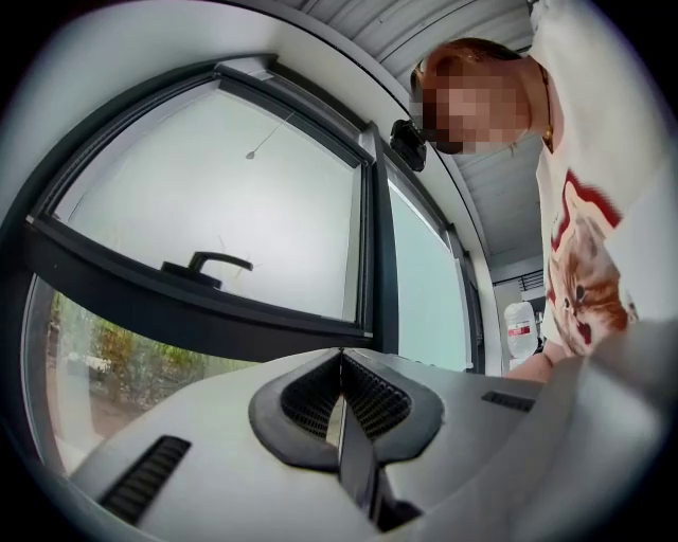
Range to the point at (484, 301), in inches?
78.2 inches
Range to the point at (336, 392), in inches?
3.6 inches
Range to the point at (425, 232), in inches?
46.7 inches
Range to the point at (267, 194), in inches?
16.1 inches
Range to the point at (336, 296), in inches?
18.3 inches
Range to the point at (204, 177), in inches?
11.8 inches
